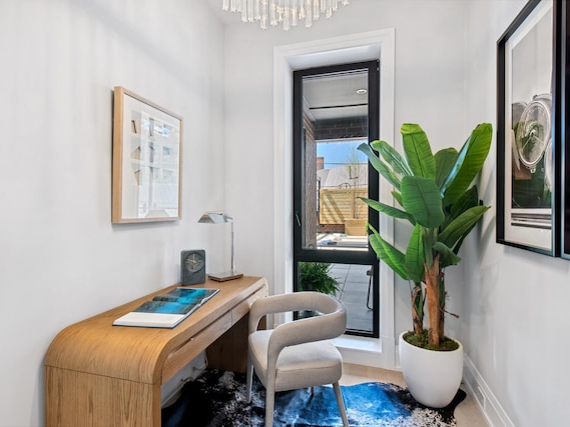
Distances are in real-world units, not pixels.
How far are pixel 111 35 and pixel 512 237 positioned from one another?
7.30ft

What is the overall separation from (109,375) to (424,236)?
172 centimetres

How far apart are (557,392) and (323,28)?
2657 millimetres

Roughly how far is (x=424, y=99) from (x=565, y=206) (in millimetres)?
1510

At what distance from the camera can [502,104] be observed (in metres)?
1.64

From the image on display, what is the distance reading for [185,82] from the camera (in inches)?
84.9

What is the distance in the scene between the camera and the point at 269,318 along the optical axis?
8.40 ft

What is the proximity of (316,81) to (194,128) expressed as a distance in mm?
1254

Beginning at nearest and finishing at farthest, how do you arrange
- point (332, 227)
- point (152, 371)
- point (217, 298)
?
1. point (152, 371)
2. point (217, 298)
3. point (332, 227)

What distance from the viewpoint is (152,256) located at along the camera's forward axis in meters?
1.82

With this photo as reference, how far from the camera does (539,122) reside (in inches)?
50.9

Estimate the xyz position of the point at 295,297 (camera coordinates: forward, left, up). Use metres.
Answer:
(2.03, -0.06, -0.56)

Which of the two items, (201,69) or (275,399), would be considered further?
(201,69)

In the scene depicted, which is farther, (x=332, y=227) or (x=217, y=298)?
(x=332, y=227)

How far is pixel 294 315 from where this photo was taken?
286 cm

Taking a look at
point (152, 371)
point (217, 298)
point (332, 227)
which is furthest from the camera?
point (332, 227)

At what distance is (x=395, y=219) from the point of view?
241 centimetres

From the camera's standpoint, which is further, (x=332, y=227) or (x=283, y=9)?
(x=332, y=227)

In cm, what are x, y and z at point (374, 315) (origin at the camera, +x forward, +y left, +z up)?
(266, -76, -88)

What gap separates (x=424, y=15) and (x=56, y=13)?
2.36 m

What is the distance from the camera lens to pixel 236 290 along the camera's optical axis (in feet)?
6.27

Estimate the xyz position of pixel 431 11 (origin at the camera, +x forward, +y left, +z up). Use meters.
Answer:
(2.32, -1.09, 1.51)

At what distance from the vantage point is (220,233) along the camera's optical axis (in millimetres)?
2680
